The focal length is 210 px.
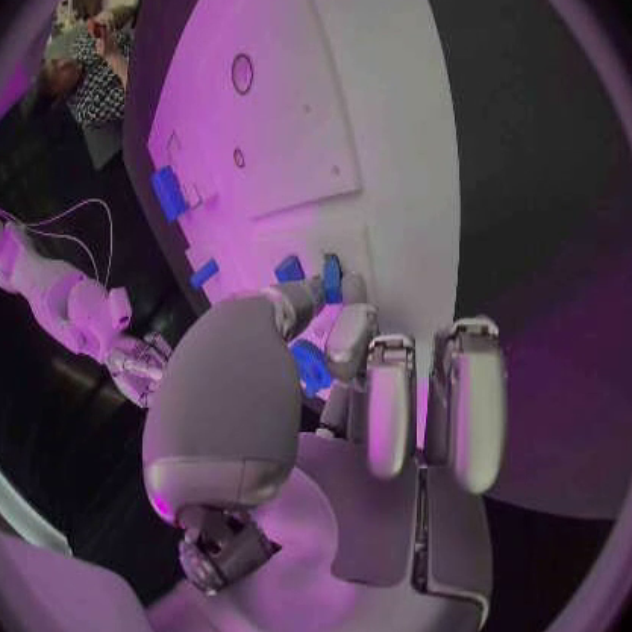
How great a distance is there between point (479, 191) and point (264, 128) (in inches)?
4.87

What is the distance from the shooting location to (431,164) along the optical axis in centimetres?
7.6

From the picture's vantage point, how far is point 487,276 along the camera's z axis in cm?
8.4

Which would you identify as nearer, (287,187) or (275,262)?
(287,187)

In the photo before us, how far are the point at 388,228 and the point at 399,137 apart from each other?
40 millimetres

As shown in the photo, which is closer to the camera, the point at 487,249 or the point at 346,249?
the point at 487,249

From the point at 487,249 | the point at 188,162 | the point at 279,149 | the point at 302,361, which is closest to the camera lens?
the point at 487,249

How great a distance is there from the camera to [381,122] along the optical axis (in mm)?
77

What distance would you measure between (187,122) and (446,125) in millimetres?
219

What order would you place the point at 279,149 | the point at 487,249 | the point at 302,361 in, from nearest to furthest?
the point at 487,249 < the point at 279,149 < the point at 302,361

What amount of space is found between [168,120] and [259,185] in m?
0.174

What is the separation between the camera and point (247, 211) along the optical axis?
0.160 meters

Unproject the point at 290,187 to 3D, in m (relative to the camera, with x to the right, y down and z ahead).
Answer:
(-0.016, -0.067, 0.121)

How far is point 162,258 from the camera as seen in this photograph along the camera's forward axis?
580mm

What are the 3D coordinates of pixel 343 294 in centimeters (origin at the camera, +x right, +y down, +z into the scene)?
(1.8, -1.1, 13.0)

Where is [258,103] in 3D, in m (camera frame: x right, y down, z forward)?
(-0.035, -0.106, 0.098)

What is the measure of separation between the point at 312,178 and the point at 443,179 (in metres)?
0.071

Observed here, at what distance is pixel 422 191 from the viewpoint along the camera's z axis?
85mm

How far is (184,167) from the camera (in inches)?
6.34

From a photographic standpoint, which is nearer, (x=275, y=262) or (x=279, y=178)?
(x=279, y=178)

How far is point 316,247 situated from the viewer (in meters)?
0.141

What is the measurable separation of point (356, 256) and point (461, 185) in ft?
0.225

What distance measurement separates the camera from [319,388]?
0.243 meters
